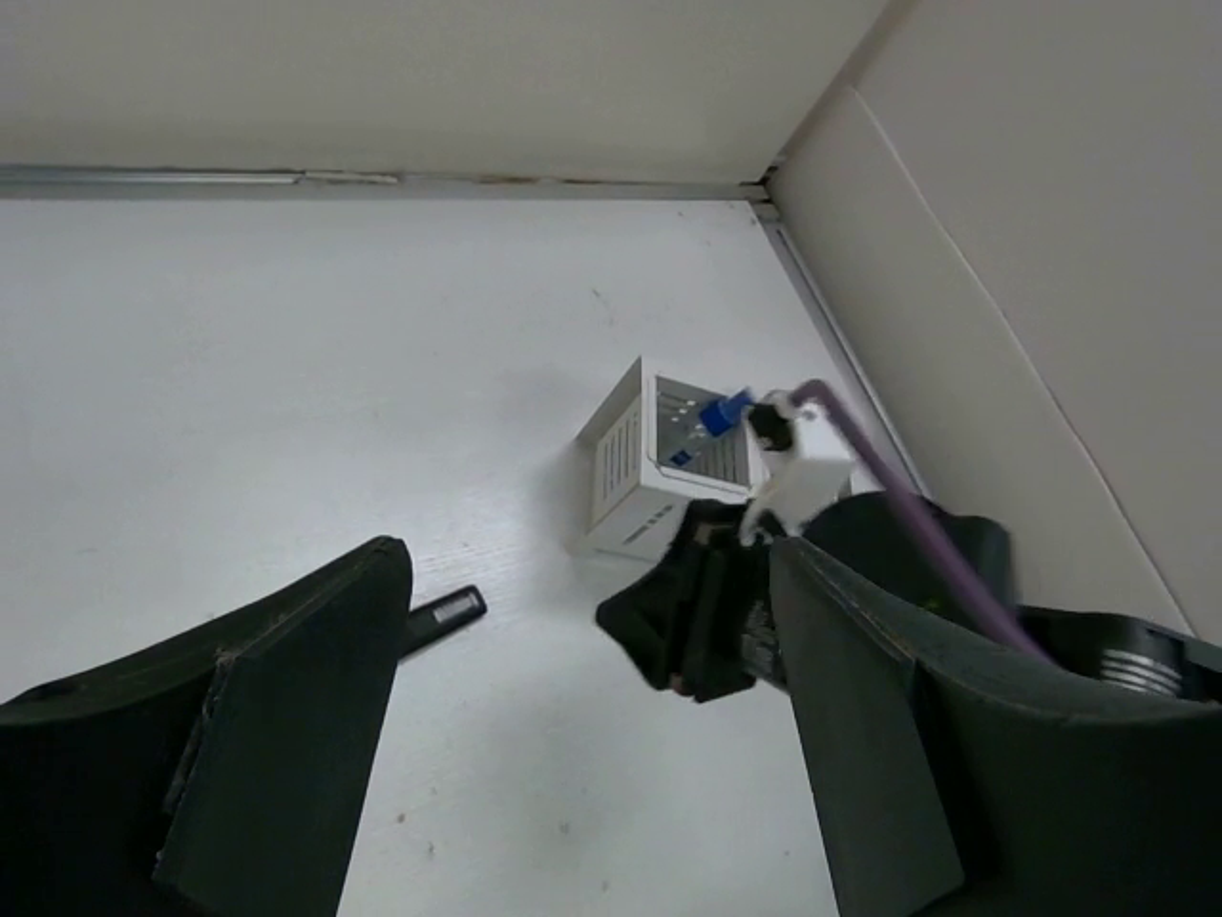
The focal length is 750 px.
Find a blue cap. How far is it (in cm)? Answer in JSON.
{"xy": [718, 415], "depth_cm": 54.7}
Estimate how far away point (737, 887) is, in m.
0.531
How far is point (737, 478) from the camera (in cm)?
53.7
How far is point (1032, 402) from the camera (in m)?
0.727
